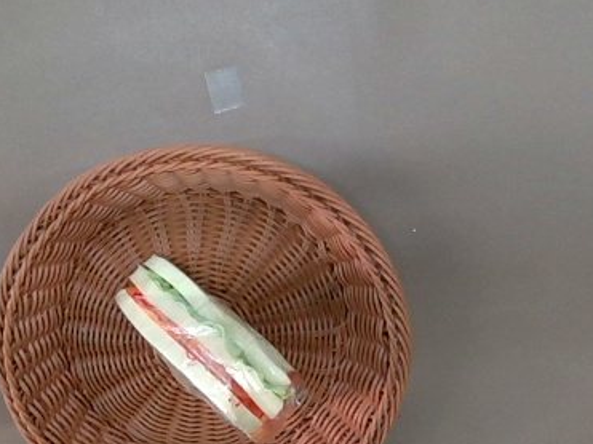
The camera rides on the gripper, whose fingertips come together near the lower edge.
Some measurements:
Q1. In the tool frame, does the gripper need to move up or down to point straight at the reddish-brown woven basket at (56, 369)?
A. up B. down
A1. B

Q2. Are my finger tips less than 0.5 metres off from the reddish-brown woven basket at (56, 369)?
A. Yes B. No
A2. A

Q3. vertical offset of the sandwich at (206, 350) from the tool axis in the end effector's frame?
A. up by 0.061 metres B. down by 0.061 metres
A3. B

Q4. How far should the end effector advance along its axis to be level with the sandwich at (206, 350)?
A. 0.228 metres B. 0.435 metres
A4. A

